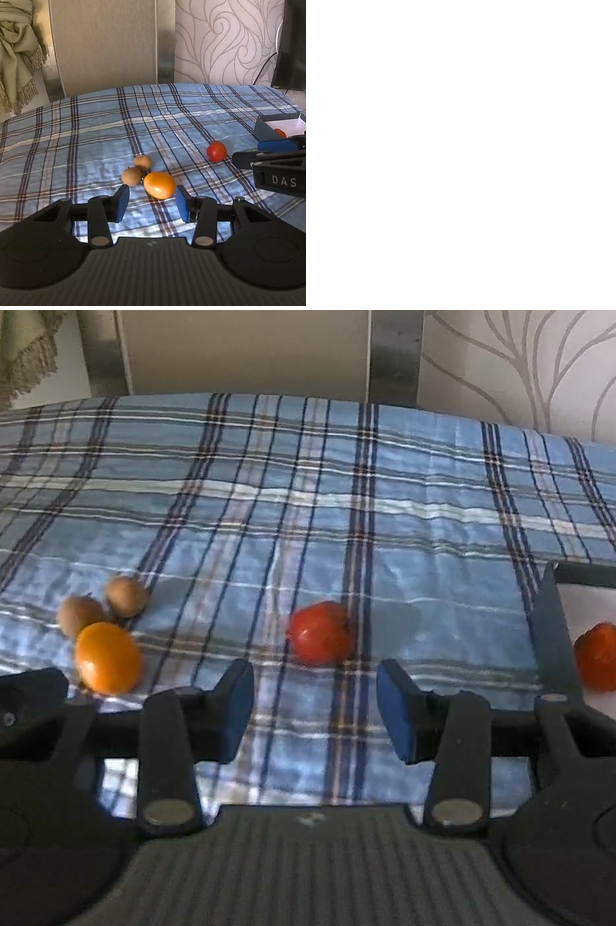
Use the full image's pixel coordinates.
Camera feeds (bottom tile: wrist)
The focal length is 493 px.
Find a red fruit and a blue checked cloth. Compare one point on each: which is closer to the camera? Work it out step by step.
Red fruit: pixel (321, 632), depth ≈ 22.5 cm
Blue checked cloth: pixel (307, 489), depth ≈ 35.8 cm
Compare the depths: 22.5 < 35.8
Answer: red fruit
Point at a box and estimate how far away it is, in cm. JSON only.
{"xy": [548, 634], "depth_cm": 21.7}
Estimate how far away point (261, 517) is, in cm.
33.1
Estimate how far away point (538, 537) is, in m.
0.316
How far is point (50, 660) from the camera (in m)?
0.234
